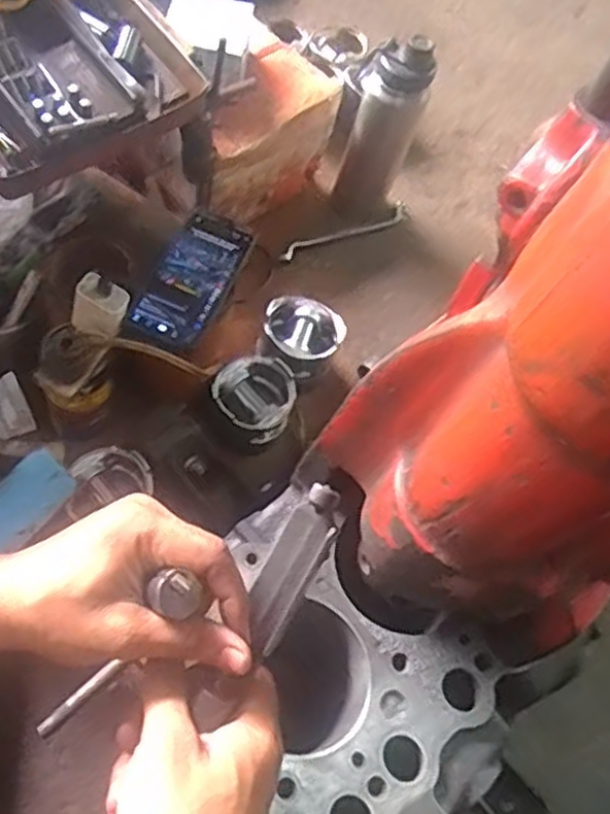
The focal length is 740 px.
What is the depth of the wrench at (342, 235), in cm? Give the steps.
Edge pixels: (278, 259), (406, 210)
True size parallel to the image plane ≈ 19.6 cm
Size in the image = √((406 − 278)² + (259 − 210)²) = 137 px
Distance from the camera = focal length × true size ÷ size in the image = 740 × 19.6 ÷ 137 = 105.9 cm
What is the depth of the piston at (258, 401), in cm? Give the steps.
Edge pixels: (255, 354), (255, 447)
True size parallel to the image plane ≈ 10.9 cm
Size in the image = 447 − 354 = 93 px
Distance from the camera = focal length × true size ÷ size in the image = 740 × 10.9 ÷ 93 = 86.7 cm
